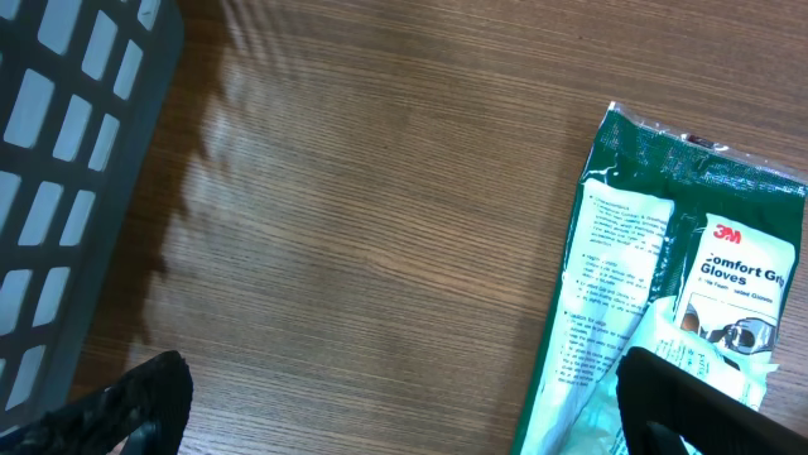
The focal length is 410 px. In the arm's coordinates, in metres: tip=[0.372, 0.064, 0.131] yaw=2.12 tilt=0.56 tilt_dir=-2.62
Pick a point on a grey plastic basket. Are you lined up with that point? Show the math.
Grey plastic basket: at (89, 49)
Spot straight below the gripper: (399, 312)
Gap right in the picture ≈ -0.126 m
Gap up in the picture ≈ 0.111 m
Picture right, in the arm's axes = (cos(yaw), sin(yaw)) = (cos(2.12), sin(2.12)) = (-0.522, 0.853)
Picture up, in the arm's axes = (-sin(yaw), cos(yaw)) = (-0.853, -0.522)
Move = gap right * picture right + gap up * picture up = -0.126 * (-0.522, 0.853) + 0.111 * (-0.853, -0.522) = (-0.029, -0.165) m
Goal = tip + move = (0.372, 0.064) + (-0.029, -0.165) = (0.343, -0.101) m
Distance to move = sqrt((-0.029)^2 + (-0.165)^2) = 0.168 m
Lined up (within 0.02 m)? 0.168 >= 0.02, so no
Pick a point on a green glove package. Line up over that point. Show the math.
Green glove package: at (686, 233)
Spot straight below the gripper: (399, 312)
Gap right in the picture ≈ 0.164 m
Gap up in the picture ≈ 0.046 m
Picture right, in the arm's axes = (cos(yaw), sin(yaw)) = (cos(2.12), sin(2.12)) = (-0.522, 0.853)
Picture up, in the arm's axes = (-sin(yaw), cos(yaw)) = (-0.853, -0.522)
Move = gap right * picture right + gap up * picture up = 0.164 * (-0.522, 0.853) + 0.046 * (-0.853, -0.522) = (-0.125, 0.116) m
Goal = tip + move = (0.372, 0.064) + (-0.125, 0.116) = (0.247, 0.180) m
Distance to move = sqrt((-0.125)^2 + 0.116^2) = 0.171 m
Already lined up (within 0.02 m)? 0.171 >= 0.02, so no
